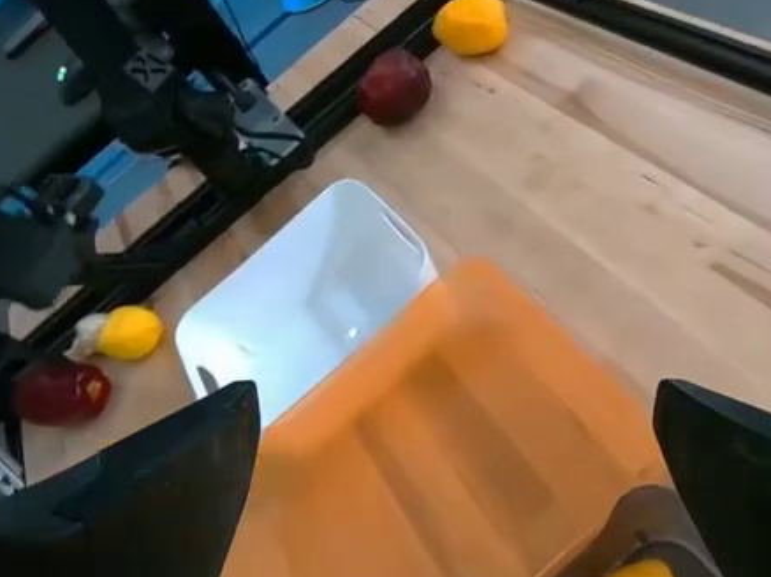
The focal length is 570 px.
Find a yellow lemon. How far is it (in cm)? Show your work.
Pixel: (469, 23)
Edges: (433, 30), (506, 18)
Span in pixels = √((506 - 433)² + (30 - 18)²) = 74 px
Real span ≈ 7.5 cm
Distance from the camera = focal length × real span / span in pixels = 570 × 7.5 / 74 = 57.8 cm
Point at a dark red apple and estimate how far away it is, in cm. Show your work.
Pixel: (395, 87)
Edges: (372, 118), (417, 58)
Span in pixels = √((417 - 372)² + (118 - 58)²) = 75 px
Real span ≈ 7.3 cm
Distance from the camera = focal length × real span / span in pixels = 570 × 7.3 / 75 = 55.5 cm
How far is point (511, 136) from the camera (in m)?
0.524
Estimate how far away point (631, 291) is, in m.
0.401
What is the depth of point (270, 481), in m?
0.429
